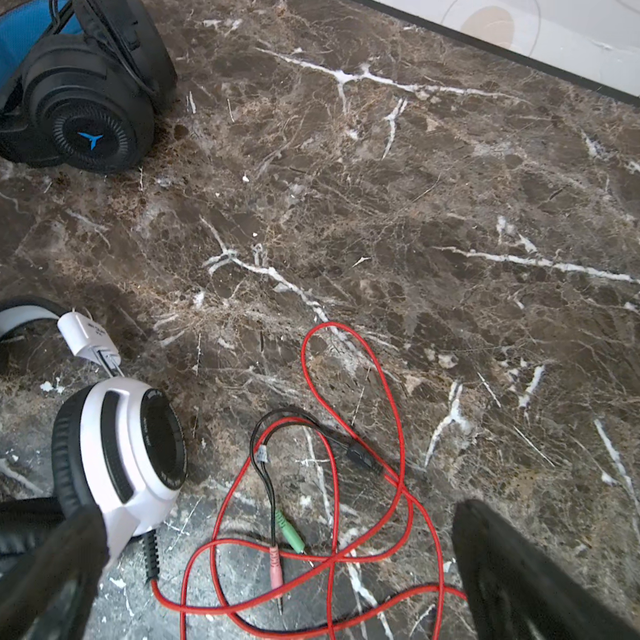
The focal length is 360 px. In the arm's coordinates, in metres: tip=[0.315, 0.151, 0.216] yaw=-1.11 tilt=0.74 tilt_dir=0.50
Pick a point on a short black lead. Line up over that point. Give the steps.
Short black lead: pixel (264, 443)
Where the gripper would land: (286, 455)
Gap right in the picture ≈ -0.017 m
Gap up in the picture ≈ 0.009 m
Picture right, in the arm's axes = (cos(yaw), sin(yaw)) = (cos(-1.11), sin(-1.11)) = (0.445, -0.896)
Picture up, in the arm's axes = (-sin(yaw), cos(yaw)) = (0.896, 0.445)
Move = gap right × picture right + gap up × picture up = -0.017 × (0.445, -0.896) + 0.009 × (0.896, 0.445) = (0.000, 0.019) m
New position = tip + move = (0.315, 0.151) + (0.000, 0.019) = (0.315, 0.170) m
Distance to move = √(0.000² + 0.019²) = 0.019 m
Already lined up (within 0.02 m)? 0.019 < 0.02, so yes
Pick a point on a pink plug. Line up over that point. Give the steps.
Pink plug: pixel (276, 568)
Where the gripper would land: (286, 455)
Gap right in the picture ≈ -0.009 m
Gap up in the picture ≈ -0.074 m
Picture right, in the arm's axes = (cos(yaw), sin(yaw)) = (cos(-1.11), sin(-1.11)) = (0.445, -0.896)
Picture up, in the arm's axes = (-sin(yaw), cos(yaw)) = (0.896, 0.445)
Move = gap right × picture right + gap up × picture up = -0.009 × (0.445, -0.896) + (-0.074) × (0.896, 0.445) = (-0.070, -0.025) m
New position = tip + move = (0.315, 0.151) + (-0.070, -0.025) = (0.245, 0.126) m
Distance to move = √((-0.070)² + (-0.025)²) = 0.074 m
Already lined up (within 0.02 m)? 0.074 ≥ 0.02, so no
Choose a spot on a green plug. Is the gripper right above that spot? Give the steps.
Green plug: pixel (289, 534)
Where the gripper would land: (286, 455)
Gap right in the picture ≈ 0.002 m
Gap up in the picture ≈ -0.052 m
Picture right, in the arm's axes = (cos(yaw), sin(yaw)) = (cos(-1.11), sin(-1.11)) = (0.445, -0.896)
Picture up, in the arm's axes = (-sin(yaw), cos(yaw)) = (0.896, 0.445)
Move = gap right × picture right + gap up × picture up = 0.002 × (0.445, -0.896) + (-0.052) × (0.896, 0.445) = (-0.046, -0.025) m
New position = tip + move = (0.315, 0.151) + (-0.046, -0.025) = (0.269, 0.126) m
Distance to move = √((-0.046)² + (-0.025)²) = 0.052 m
Lined up (within 0.02 m)? 0.052 ≥ 0.02, so no
